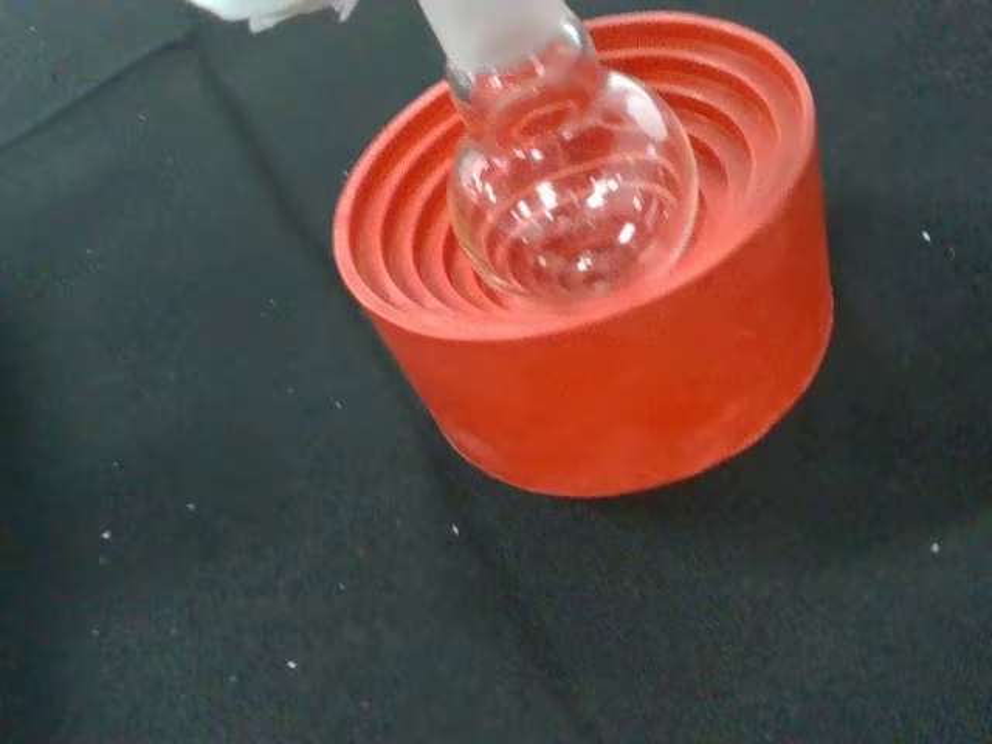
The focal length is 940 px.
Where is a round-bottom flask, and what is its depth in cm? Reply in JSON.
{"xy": [572, 177], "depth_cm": 17.7}
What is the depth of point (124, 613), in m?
0.211
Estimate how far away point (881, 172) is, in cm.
22.2
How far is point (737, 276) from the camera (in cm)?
15.7
